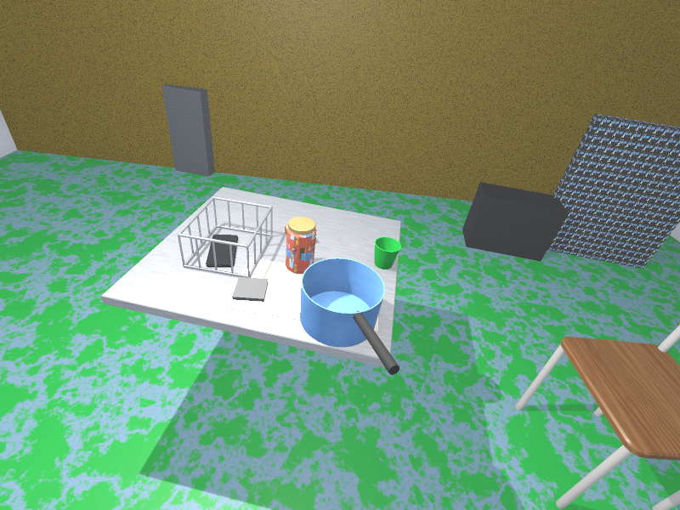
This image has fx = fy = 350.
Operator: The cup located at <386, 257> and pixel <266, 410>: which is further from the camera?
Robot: pixel <266, 410>
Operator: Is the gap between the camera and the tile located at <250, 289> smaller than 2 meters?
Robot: yes
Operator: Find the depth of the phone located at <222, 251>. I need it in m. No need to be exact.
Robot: 1.06
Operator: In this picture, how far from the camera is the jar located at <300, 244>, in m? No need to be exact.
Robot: 0.96
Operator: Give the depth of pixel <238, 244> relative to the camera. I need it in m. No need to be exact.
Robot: 0.92
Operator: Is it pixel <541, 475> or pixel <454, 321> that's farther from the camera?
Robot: pixel <454, 321>
